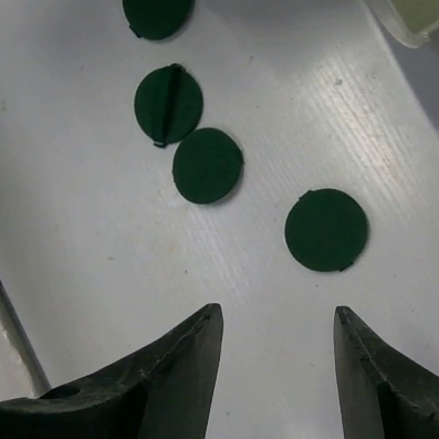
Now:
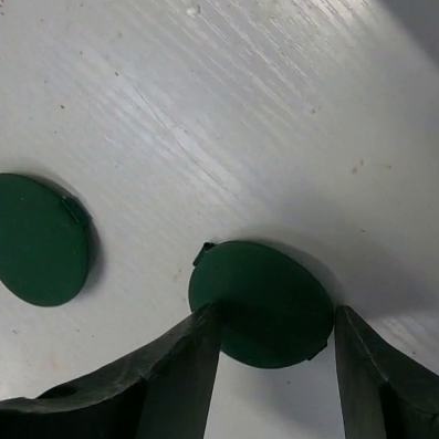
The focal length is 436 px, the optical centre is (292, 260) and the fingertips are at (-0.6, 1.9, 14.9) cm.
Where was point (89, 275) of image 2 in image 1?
[227, 194]
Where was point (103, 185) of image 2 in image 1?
[259, 148]
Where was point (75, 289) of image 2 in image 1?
[215, 198]
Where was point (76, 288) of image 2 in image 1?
[216, 197]
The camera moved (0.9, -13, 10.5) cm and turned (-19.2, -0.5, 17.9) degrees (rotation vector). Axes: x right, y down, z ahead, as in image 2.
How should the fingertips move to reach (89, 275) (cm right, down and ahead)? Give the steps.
Match in image 1: (227, 194)
Lens distortion: small
Corrected for the turn = (227, 194) rotated by (19.2, 0.5, -17.9) degrees = (181, 60)
Disparity in y = 60 - 275 = -215 px
Pixels from centre = 60 - 260 = -200 px
Depth = (focal length * move down - pixels from centre * move ahead) / disparity = (436 * (-13) - (-200) * 10.5) / (-215) = (-5668 - (-2100)) / (-215) = -3568 / (-215) = 16.6 cm
Right of the camera = (x - centre x) * depth / focal length = (89 - 292) * 16.6 / 436 = -7.7 cm
Down from the camera = (y - centre y) * depth / focal length = (275 - 260) * 16.6 / 436 = 0.6 cm
From the fingertips = (right, down, depth) - fingertips = (-7.7, 0.6, 16.6) - (-0.6, 1.9, 14.9) = (-7.1, -1.3, 1.7) cm
Between the fingers? no
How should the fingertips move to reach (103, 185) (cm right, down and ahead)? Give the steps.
Match in image 1: (259, 148)
Lens distortion: small
Corrected for the turn = (259, 148) rotated by (19.2, 0.5, -17.9) degrees = (195, -8)
Disparity in y = -8 - 185 = -193 px
Pixels from centre = -8 - 260 = -268 px
Depth = (focal length * move down - pixels from centre * move ahead) / disparity = (436 * (-13) - (-268) * 10.5) / (-193) = (-5668 - (-2814)) / (-193) = -2854 / (-193) = 14.8 cm
Right of the camera = (x - centre x) * depth / focal length = (103 - 292) * 14.8 / 436 = -6.4 cm
Down from the camera = (y - centre y) * depth / focal length = (185 - 260) * 14.8 / 436 = -2.5 cm
From the fingertips = (right, down, depth) - fingertips = (-6.4, -2.5, 14.8) - (-0.6, 1.9, 14.9) = (-5.8, -4.4, -0.1) cm
Between the fingers? no
